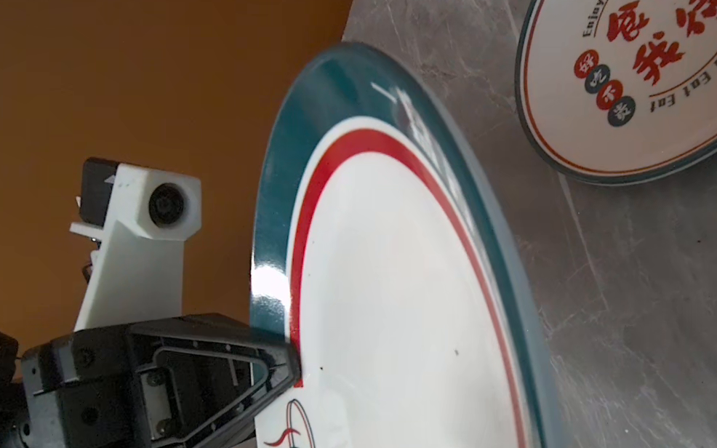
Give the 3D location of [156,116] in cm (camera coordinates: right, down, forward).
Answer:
(-22.0, -11.0, 65.6)

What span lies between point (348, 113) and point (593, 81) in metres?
0.226

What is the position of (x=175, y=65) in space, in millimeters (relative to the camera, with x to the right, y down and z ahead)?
(-198, -166, 657)

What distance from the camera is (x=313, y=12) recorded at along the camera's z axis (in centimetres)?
70.5

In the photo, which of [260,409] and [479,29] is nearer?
[260,409]

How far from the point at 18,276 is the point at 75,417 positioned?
18.24 inches

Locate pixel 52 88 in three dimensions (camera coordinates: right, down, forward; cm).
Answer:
(-30.3, -12.5, 61.9)

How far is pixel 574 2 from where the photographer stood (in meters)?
0.334

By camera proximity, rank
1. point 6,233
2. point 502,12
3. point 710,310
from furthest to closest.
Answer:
point 6,233 > point 502,12 > point 710,310

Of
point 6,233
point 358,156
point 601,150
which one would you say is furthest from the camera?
point 6,233

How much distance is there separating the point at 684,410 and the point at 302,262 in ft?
0.645

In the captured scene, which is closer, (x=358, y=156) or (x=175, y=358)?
(x=358, y=156)

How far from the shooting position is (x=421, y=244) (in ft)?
0.451

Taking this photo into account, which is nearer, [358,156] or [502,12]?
[358,156]

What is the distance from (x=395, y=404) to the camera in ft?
0.518

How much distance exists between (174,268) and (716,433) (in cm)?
28.4

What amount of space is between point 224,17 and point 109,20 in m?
0.115

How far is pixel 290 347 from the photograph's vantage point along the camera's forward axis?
22.1 cm

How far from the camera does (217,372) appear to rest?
253 millimetres

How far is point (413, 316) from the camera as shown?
0.144 metres

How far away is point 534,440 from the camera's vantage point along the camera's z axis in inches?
2.76

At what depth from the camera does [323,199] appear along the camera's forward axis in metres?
0.186

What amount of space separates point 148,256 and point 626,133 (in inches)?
10.60
